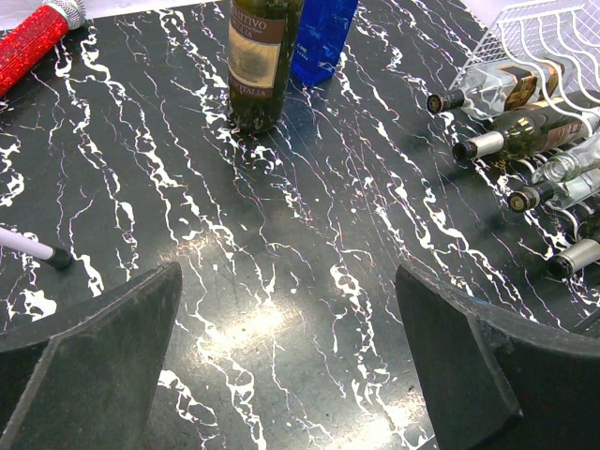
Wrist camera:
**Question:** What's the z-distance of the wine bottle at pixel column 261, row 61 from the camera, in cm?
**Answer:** Roughly 39.3 cm

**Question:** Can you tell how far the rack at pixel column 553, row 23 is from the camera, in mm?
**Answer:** Roughly 555 mm

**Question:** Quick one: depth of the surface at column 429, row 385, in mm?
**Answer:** Roughly 114 mm

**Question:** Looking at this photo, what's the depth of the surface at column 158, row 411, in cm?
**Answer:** Roughly 33.5 cm

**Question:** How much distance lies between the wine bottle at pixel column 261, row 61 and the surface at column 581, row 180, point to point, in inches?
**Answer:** Roughly 16.9 in

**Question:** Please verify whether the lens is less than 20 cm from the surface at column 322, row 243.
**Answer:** No

